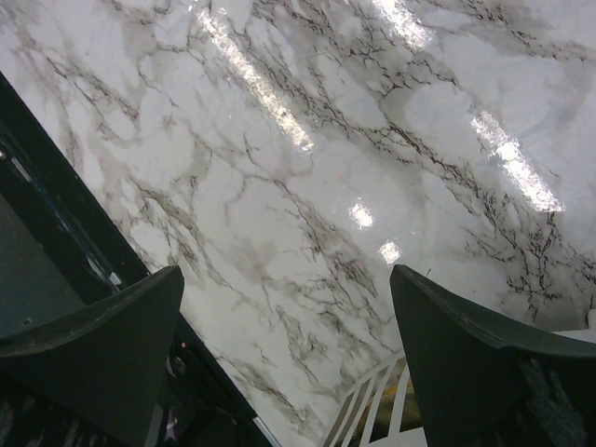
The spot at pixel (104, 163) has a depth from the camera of 15.4 in.
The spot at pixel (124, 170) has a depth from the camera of 15.2 in.
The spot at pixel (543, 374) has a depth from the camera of 2.2 in.
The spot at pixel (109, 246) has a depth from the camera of 16.8 in.
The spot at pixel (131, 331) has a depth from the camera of 4.1 in.
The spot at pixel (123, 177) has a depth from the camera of 15.3 in.
